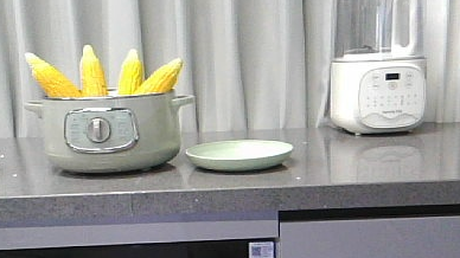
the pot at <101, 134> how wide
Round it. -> approximately 12 centimeters
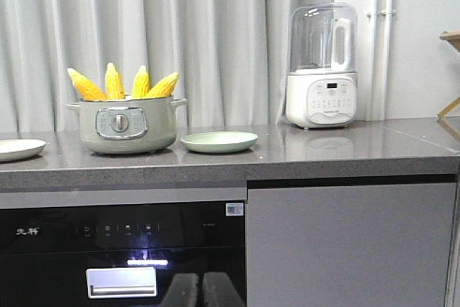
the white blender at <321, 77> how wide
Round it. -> approximately 21 centimeters
